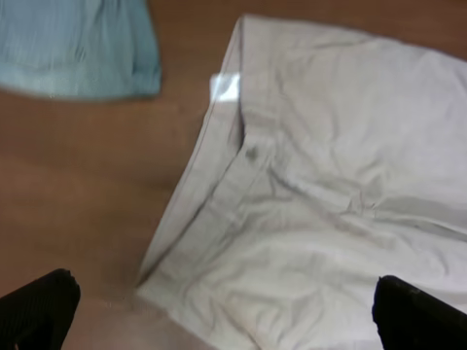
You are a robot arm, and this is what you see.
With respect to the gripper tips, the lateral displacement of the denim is 21.3 cm left.
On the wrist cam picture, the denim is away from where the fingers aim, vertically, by 4.1 cm up.
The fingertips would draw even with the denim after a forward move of 37.1 cm.
